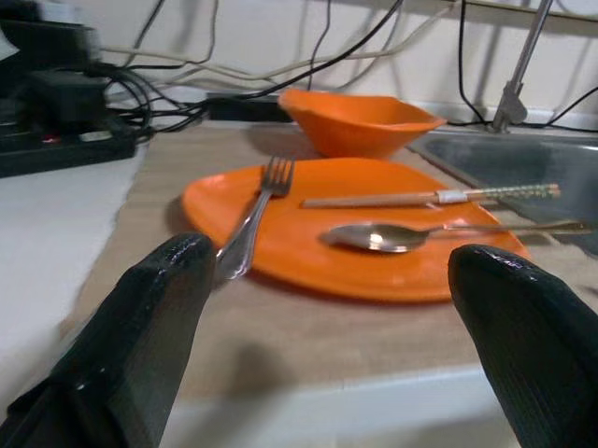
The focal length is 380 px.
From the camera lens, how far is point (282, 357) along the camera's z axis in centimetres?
16.2

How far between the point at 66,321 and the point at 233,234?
94 mm

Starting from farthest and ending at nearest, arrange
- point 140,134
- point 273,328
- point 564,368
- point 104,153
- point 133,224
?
point 140,134, point 104,153, point 133,224, point 273,328, point 564,368

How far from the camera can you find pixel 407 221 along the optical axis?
11.73 inches

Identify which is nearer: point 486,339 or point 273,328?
point 486,339

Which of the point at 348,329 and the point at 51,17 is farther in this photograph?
the point at 51,17

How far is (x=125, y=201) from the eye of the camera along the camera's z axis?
0.289 m

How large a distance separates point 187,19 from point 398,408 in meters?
0.580

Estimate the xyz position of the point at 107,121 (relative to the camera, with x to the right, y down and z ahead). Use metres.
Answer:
(-0.199, -0.105, 0.382)

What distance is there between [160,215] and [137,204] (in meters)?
0.026

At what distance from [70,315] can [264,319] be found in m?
0.088

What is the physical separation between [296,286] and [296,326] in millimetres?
29

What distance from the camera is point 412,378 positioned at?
15.9cm

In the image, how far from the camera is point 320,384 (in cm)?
15.2

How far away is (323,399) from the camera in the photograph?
5.85 inches

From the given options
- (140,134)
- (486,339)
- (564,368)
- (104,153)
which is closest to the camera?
(564,368)

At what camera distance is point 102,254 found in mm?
217

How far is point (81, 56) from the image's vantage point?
1.517 ft

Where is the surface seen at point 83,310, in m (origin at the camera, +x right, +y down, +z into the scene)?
(-0.103, 0.040, 0.175)

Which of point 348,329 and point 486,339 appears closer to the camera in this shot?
point 486,339

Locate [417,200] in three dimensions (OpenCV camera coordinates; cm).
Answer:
(9.4, -2.1, 31.6)

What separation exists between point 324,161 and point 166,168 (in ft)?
0.503

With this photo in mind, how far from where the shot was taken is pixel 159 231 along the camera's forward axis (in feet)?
0.806
